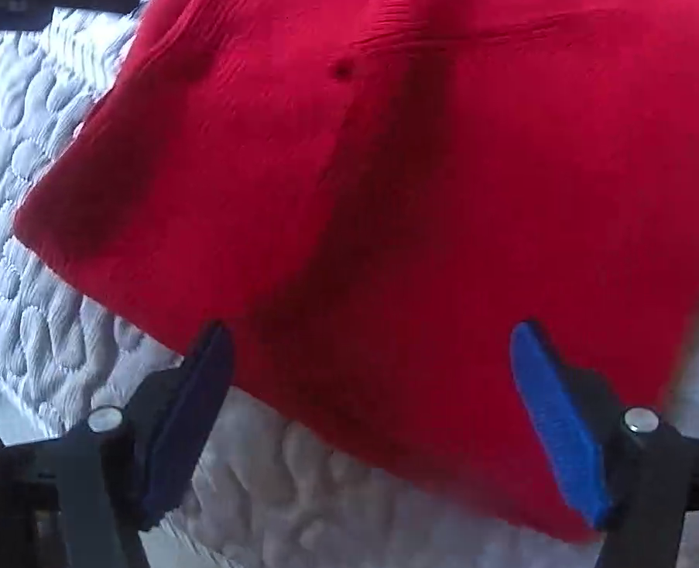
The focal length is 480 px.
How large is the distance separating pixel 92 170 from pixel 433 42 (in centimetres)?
14.1

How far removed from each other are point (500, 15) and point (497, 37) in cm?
1.3

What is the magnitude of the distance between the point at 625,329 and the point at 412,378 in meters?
0.08

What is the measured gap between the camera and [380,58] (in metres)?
0.15

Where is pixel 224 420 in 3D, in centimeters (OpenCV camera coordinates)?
(-4.8, 5.3, 17.4)

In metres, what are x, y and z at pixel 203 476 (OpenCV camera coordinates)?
(-0.058, 0.078, 0.173)

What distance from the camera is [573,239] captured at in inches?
5.97

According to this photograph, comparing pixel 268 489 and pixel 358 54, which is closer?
pixel 358 54

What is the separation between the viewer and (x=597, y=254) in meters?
0.15

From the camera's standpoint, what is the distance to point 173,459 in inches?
3.30

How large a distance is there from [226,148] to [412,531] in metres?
0.17

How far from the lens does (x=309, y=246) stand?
0.16 m

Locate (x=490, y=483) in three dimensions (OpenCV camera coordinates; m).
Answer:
(0.050, 0.074, 0.158)

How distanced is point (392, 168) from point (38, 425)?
0.640 ft

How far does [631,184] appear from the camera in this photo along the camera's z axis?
0.15 m

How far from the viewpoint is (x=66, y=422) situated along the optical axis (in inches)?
7.01

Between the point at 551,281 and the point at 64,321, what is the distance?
19.4 centimetres

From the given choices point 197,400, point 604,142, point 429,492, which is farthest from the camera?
point 429,492

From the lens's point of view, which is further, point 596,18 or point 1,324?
point 1,324

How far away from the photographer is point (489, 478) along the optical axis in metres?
0.16

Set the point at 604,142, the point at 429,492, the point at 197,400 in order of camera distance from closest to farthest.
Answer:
the point at 197,400, the point at 604,142, the point at 429,492

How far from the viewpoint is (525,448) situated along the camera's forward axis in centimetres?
15.3
